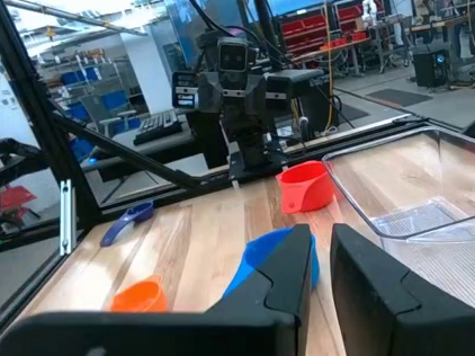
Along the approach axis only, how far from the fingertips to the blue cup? about 26.3 centimeters
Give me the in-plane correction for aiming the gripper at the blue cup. left by 4.5 centimeters, down by 16.5 centimeters
